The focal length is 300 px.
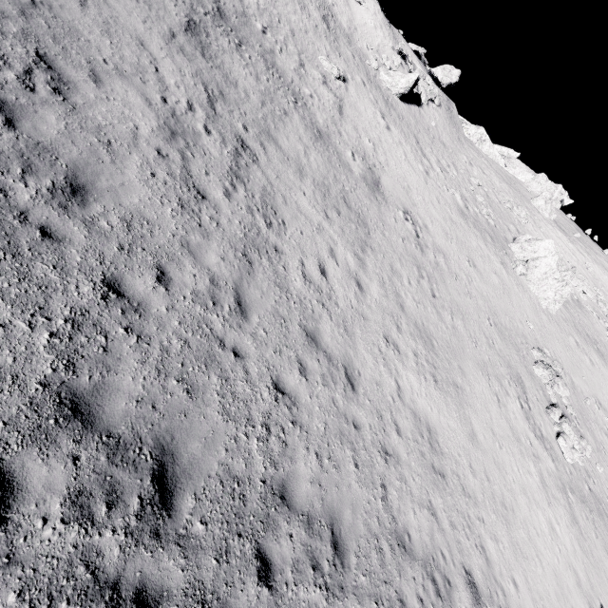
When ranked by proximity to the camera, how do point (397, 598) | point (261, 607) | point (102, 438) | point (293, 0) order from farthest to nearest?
point (293, 0) → point (397, 598) → point (261, 607) → point (102, 438)

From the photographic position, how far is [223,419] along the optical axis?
19.9 feet

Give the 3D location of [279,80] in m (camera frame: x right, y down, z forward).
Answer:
(-1.27, -11.76, 15.98)

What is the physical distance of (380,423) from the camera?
936cm

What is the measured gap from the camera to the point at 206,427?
574 cm

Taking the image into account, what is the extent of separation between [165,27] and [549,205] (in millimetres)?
46335

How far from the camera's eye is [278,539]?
5.75 meters

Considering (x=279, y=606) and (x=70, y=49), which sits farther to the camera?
(x=70, y=49)

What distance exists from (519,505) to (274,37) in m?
25.9

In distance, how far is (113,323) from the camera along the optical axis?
17.7ft

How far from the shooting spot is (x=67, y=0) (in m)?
8.30

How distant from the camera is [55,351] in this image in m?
4.61

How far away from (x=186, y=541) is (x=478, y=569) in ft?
31.1

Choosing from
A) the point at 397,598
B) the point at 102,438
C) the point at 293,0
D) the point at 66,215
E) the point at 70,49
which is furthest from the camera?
the point at 293,0

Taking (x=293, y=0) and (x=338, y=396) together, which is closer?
(x=338, y=396)

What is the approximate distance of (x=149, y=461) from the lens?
4832 millimetres

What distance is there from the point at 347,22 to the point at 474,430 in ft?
111

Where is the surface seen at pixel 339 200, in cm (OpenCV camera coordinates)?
(167, -484, 1427)

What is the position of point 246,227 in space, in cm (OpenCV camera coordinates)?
(-176, -235, 933)

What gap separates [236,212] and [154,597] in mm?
8551

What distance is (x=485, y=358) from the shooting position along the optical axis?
15.6m

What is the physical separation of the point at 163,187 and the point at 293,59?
51.6 ft

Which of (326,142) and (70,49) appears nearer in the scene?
(70,49)
